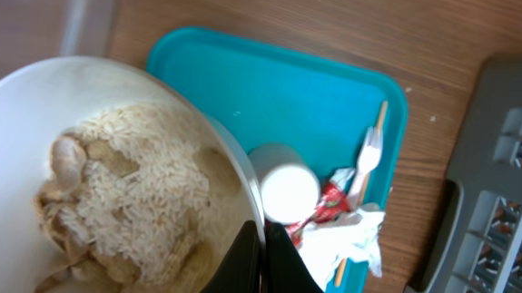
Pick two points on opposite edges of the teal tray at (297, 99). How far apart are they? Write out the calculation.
True span: about 30.3 cm
Edge pixels: (155, 45), (399, 148)
Apparent span = sqrt((399 - 155)^2 + (148 - 45)^2) = 265 px
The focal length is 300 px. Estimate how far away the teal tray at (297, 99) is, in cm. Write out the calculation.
Distance = focal length * true span / apparent span = 300 * 30.3 / 265 = 34.3 cm
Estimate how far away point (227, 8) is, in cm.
33.1
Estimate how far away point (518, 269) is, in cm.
30.7
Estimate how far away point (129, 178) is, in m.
0.125
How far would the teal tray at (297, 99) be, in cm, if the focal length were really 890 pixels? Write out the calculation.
Distance = focal length * true span / apparent span = 890 * 30.3 / 265 = 101.8 cm
